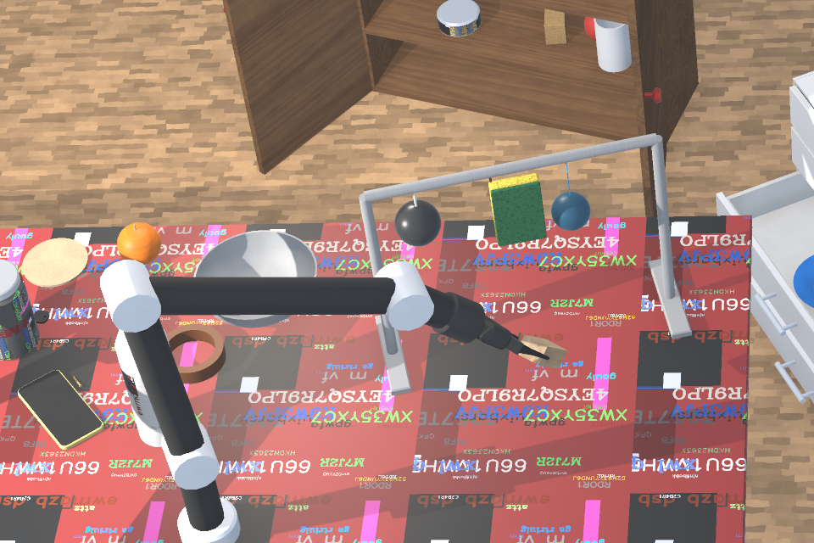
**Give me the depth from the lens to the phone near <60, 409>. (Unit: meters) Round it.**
4.4

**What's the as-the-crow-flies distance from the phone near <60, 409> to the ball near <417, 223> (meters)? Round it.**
0.6

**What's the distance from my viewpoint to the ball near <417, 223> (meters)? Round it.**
4.1

